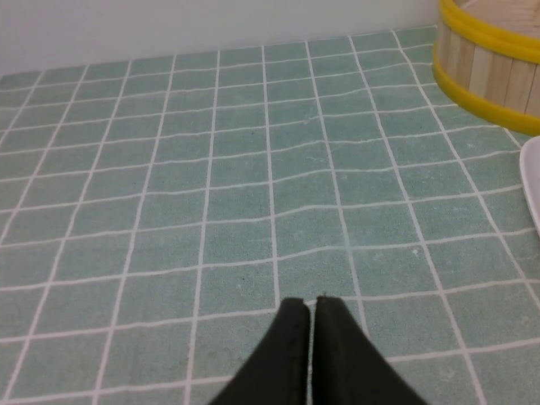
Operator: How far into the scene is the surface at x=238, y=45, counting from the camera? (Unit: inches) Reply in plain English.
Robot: The distance from the camera to the surface at x=238, y=45 is 22.3 inches.
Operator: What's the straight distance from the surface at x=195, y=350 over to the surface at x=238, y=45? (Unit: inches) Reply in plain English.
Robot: A straight line from the surface at x=195, y=350 to the surface at x=238, y=45 would be 15.2 inches long.
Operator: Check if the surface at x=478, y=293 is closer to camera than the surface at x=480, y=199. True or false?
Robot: true
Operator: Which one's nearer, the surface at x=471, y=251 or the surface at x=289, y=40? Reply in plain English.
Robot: Of the surface at x=471, y=251 and the surface at x=289, y=40, the shallower in depth is the surface at x=471, y=251.
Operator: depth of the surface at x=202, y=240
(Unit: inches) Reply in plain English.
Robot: The surface at x=202, y=240 is at a depth of 13.4 inches.
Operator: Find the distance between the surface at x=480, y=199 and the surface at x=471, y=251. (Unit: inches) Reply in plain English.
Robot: The straight-line distance between the surface at x=480, y=199 and the surface at x=471, y=251 is 2.0 inches.
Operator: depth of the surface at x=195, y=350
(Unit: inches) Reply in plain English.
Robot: The distance from the camera to the surface at x=195, y=350 comes out to 10.9 inches.
